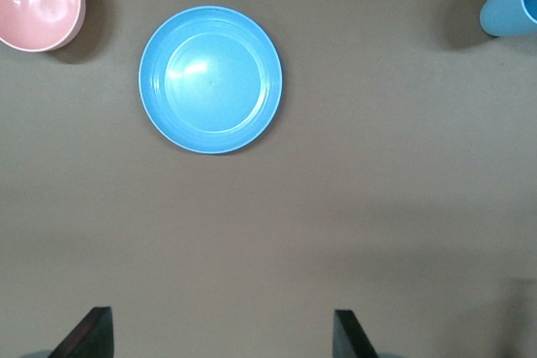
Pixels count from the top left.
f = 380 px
Prompt: How far ahead of the fingertips is the blue plate located at (211, 66), measured along the gripper's pointing direction (centimeters)?
Response: Around 38.9cm

Prompt: Operator question: how far should I jog the arm left/right and up/down to center on the blue plate located at (211, 66) (centimeters)?
Response: 4.2cm to the left / 17.9cm up

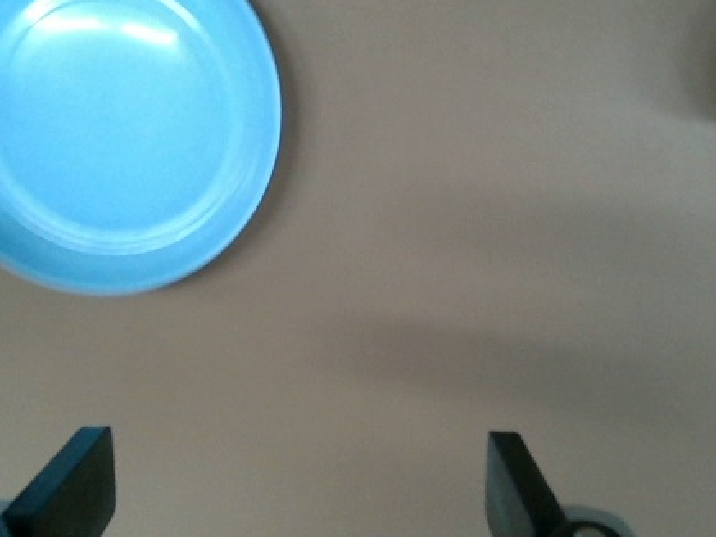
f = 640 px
Prompt: How far ahead of the fingertips is the blue plate located at (90, 105), measured along the gripper's pointing direction (centimeters)?
Response: Around 19.4cm

Prompt: Operator question: how far should I jog the arm left/right and up/down to center on the blue plate located at (90, 105) (centimeters)?
Response: 12.8cm to the left / 9.8cm up

